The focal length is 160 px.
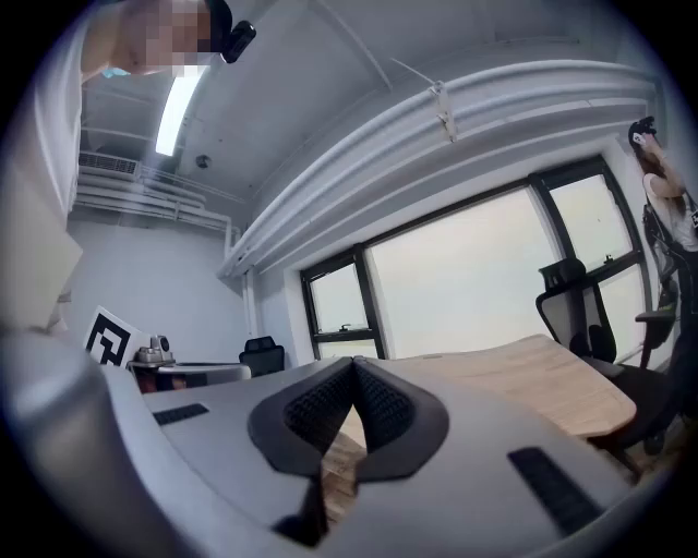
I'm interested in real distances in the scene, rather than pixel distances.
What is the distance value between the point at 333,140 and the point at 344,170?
1.007 metres

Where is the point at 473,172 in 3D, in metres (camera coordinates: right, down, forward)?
(0.792, -0.680, 0.837)

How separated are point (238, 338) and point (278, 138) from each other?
279.1 cm

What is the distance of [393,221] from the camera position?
131.3 centimetres

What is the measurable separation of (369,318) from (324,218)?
3.378ft

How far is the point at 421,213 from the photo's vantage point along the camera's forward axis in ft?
4.060

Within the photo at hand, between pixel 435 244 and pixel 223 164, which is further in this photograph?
pixel 223 164

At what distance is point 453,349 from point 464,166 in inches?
54.56

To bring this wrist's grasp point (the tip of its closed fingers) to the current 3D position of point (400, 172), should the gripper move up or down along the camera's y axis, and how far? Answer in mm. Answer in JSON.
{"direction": "up", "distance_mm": 808}

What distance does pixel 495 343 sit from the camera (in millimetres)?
984

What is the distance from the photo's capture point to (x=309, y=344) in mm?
1918

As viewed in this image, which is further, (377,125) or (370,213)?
(370,213)

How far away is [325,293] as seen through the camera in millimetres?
1969

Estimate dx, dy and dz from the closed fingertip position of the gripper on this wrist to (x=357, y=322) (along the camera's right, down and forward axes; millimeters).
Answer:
(48, 437, 1607)

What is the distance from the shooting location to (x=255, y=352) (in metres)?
1.634

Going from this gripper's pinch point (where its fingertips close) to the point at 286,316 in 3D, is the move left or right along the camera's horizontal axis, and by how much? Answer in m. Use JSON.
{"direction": "left", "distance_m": 0.792}

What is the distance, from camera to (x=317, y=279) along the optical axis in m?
2.038

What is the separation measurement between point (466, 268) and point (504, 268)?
297 mm

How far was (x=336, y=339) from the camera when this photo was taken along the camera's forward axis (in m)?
1.799

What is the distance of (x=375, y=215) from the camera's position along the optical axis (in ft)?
4.097

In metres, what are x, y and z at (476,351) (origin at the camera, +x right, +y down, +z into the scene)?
(0.740, 0.457, 0.811)

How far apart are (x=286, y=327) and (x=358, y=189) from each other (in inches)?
65.85

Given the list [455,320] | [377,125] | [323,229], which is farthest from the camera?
[323,229]

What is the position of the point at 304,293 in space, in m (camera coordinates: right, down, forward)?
(-0.626, 0.229, 2.075)

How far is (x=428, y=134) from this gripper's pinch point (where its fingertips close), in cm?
115.5

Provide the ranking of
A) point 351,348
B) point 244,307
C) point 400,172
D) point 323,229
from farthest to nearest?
point 244,307, point 351,348, point 323,229, point 400,172
